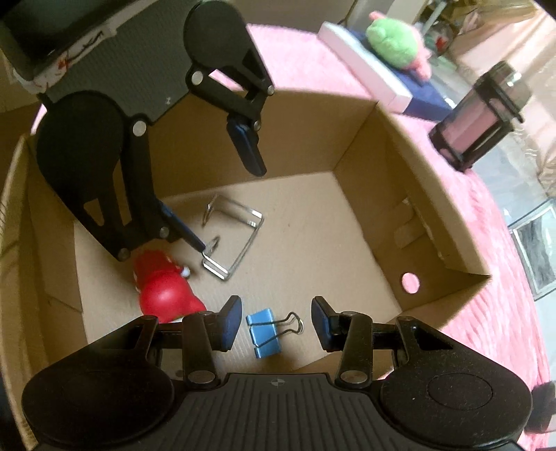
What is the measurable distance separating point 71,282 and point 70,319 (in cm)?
3.7

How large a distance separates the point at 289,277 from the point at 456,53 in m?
2.290

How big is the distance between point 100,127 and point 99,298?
0.168 meters

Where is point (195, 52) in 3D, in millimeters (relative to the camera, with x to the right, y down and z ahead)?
(-41, -94, 101)

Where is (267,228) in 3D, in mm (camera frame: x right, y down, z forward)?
(-11, -11, 260)

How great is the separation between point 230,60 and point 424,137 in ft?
1.703

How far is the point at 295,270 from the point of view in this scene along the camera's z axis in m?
0.247

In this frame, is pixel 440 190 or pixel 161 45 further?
pixel 440 190

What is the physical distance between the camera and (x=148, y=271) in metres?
0.188

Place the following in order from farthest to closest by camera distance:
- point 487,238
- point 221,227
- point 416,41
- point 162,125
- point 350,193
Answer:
point 416,41 > point 487,238 > point 350,193 > point 221,227 > point 162,125

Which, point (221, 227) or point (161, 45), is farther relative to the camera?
point (221, 227)

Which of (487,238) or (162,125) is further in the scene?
(487,238)

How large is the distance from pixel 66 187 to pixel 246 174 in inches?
8.03

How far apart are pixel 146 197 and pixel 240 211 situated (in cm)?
14.3

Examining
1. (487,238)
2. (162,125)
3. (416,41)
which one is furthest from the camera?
(416,41)

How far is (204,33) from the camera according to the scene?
97mm

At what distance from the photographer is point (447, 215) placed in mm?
182

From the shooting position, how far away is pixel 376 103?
0.227m

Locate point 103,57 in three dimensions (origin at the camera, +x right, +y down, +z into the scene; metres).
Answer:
(-0.071, -0.074, 0.067)

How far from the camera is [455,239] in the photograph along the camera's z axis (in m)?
0.179

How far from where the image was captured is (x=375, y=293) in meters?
0.257

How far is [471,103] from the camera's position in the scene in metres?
0.369

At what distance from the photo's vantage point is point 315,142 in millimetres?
270
